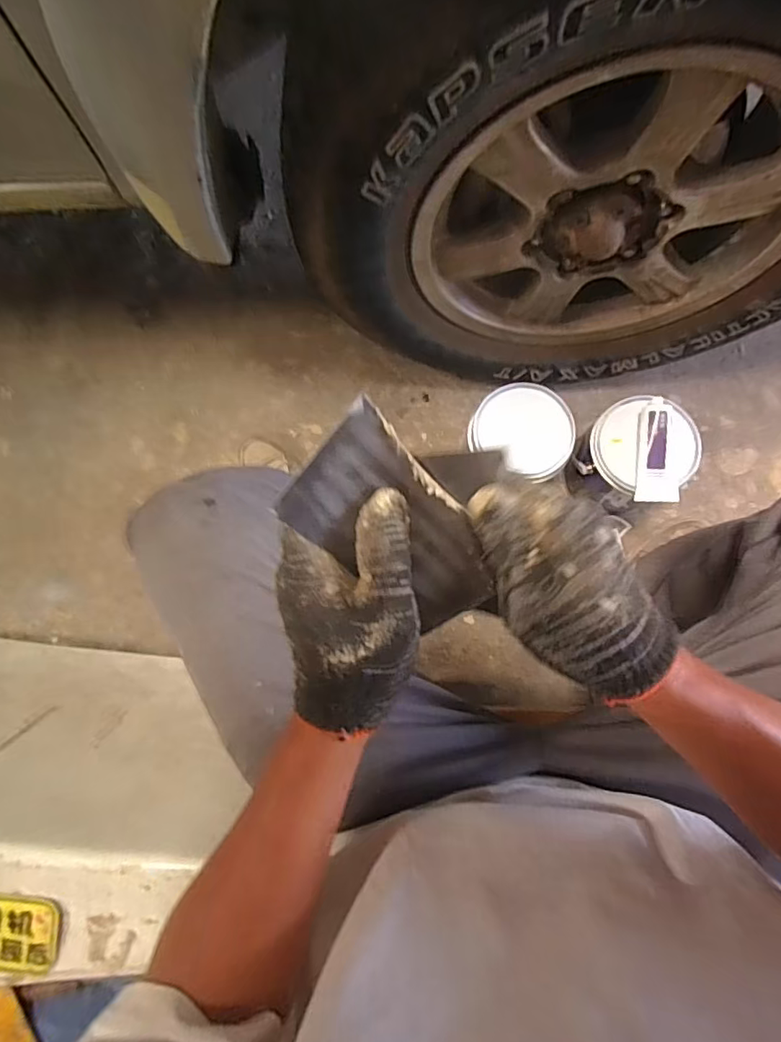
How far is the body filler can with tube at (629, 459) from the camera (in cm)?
82.1
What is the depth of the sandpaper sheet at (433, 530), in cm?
27.7
